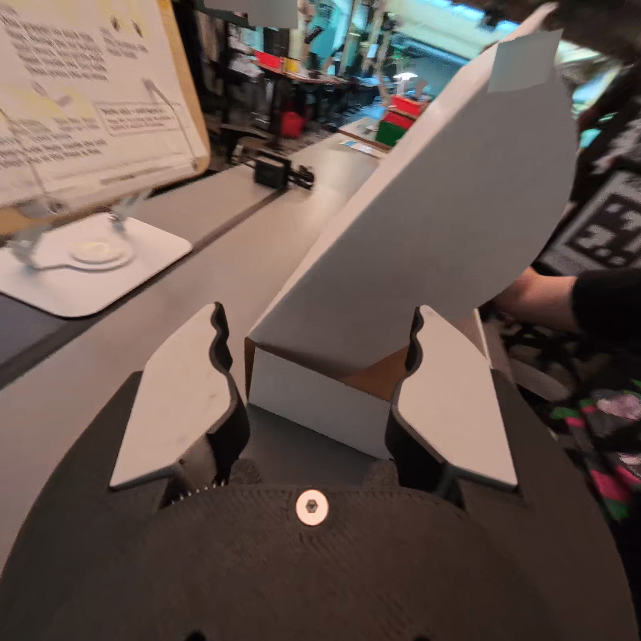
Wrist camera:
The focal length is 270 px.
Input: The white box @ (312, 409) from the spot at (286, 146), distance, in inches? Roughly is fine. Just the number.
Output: 173
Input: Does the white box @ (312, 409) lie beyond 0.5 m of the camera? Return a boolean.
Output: False
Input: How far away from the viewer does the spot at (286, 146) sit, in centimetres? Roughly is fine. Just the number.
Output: 381
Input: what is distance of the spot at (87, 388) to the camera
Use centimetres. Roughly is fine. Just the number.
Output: 27
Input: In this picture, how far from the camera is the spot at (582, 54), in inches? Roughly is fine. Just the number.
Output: 172
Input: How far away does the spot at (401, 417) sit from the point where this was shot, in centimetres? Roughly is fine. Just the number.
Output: 7
